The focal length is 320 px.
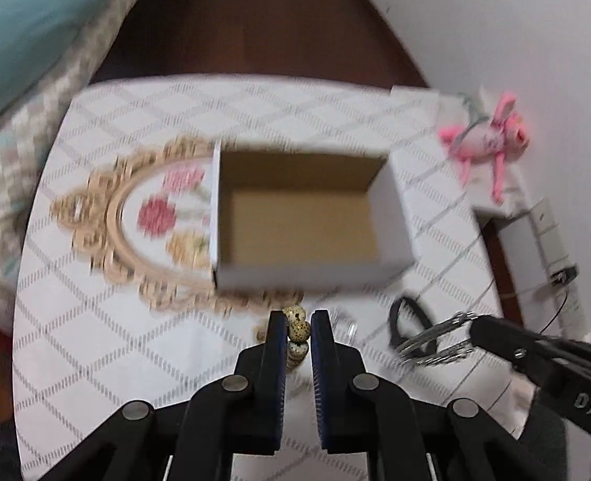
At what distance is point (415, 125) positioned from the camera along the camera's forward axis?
464 millimetres

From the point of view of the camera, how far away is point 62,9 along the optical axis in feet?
1.01

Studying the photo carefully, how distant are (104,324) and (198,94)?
0.32 metres

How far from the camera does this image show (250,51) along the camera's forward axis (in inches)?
45.42

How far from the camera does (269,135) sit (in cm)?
39.5

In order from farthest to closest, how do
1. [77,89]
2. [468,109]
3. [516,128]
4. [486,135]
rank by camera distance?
1. [468,109]
2. [486,135]
3. [516,128]
4. [77,89]

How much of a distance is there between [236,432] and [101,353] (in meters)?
0.26

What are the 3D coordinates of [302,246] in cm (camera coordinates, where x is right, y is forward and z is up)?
(0.8, 33.7, -0.7)

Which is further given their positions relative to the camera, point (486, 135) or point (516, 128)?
point (486, 135)

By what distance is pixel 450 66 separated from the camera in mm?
1000

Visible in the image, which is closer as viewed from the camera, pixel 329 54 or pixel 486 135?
pixel 486 135

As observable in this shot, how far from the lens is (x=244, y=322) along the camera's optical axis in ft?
0.97

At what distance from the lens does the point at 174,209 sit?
328mm

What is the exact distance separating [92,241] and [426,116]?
0.52 m

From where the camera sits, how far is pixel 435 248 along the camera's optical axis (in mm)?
373

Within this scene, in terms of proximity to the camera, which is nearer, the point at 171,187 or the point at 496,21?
the point at 171,187

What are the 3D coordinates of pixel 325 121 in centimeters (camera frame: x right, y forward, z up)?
(4.2, 42.5, 16.4)

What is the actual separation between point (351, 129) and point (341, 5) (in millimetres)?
1663

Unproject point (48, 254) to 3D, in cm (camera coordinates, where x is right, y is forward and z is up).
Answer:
(-26.8, 27.4, -1.7)

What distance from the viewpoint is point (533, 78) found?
646 millimetres

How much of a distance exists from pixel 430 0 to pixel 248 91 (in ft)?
3.87

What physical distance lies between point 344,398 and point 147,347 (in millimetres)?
251

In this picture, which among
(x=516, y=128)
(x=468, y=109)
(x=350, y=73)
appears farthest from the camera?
(x=350, y=73)
